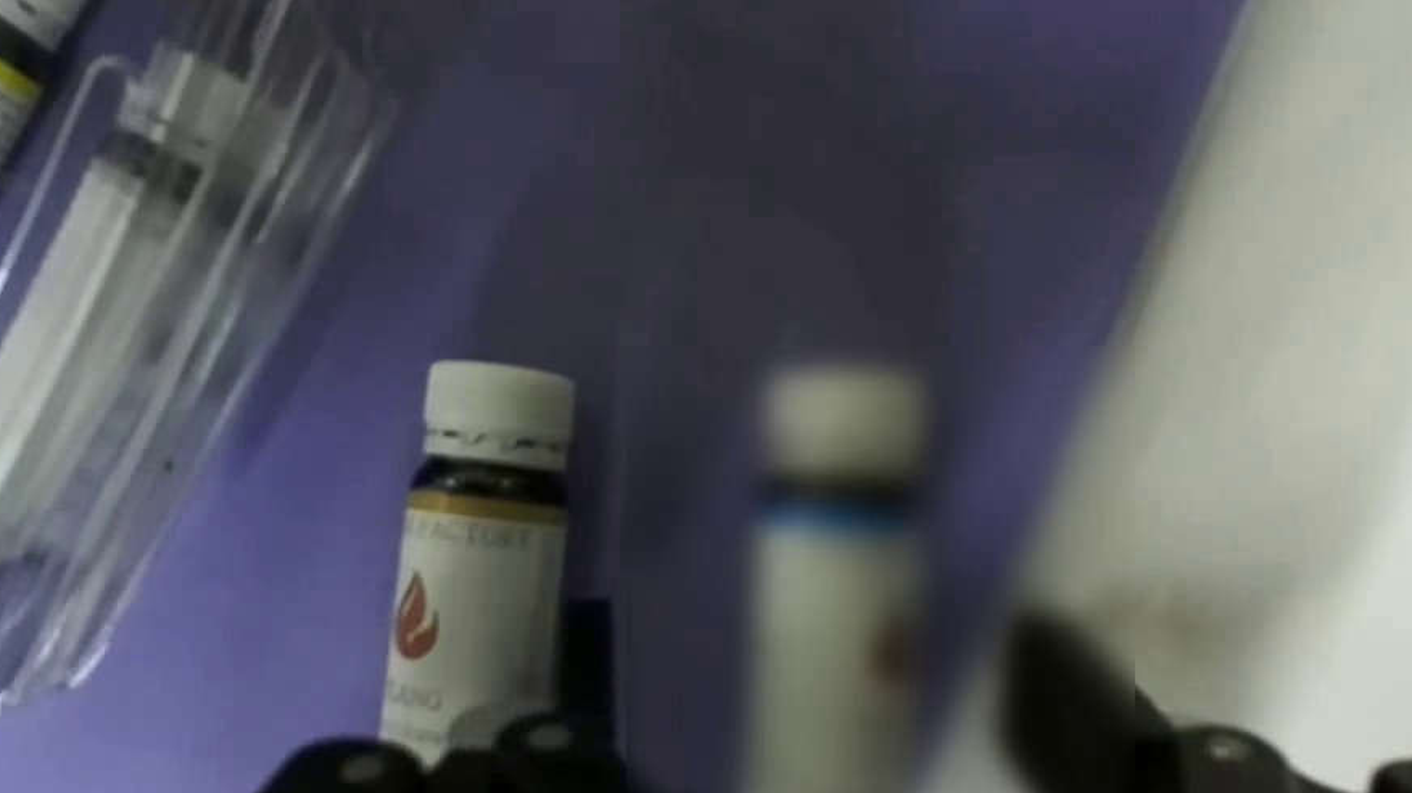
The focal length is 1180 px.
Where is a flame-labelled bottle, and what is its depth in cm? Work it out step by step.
Position in the image: (480, 571)
Opposite edges: (398, 555), (564, 573)
Apparent size = √((564 - 398)² + (573 - 555)²) = 167 px
Physical size ≈ 2.3 cm
Distance from the camera = focal length · physical size / apparent size = 1180 · 2.3 / 167 = 16.3 cm
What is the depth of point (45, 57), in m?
0.18
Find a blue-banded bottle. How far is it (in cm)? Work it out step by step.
Position in the image: (836, 652)
Opposite edges: (749, 634), (918, 643)
Apparent size = √((918 - 749)² + (643 - 634)²) = 169 px
Physical size ≈ 2.3 cm
Distance from the camera = focal length · physical size / apparent size = 1180 · 2.3 / 169 = 16.1 cm
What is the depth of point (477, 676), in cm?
16.2
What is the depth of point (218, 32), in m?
0.17
